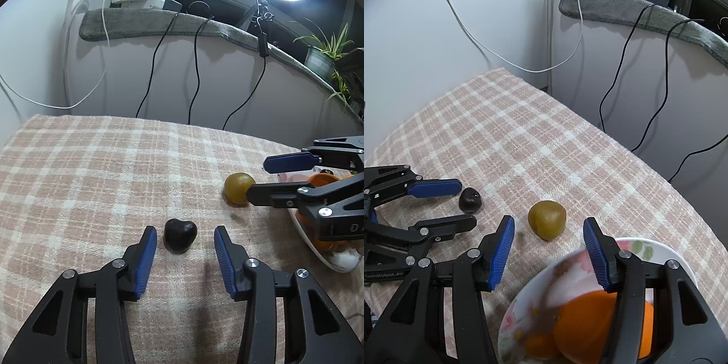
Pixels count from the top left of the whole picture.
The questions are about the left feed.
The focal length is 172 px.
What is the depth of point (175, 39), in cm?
27.0
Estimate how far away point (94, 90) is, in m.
0.33
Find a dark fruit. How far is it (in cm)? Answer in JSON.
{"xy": [181, 234], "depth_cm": 12.0}
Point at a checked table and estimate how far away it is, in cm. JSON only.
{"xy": [83, 173], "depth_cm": 15.0}
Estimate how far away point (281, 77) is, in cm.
34.3
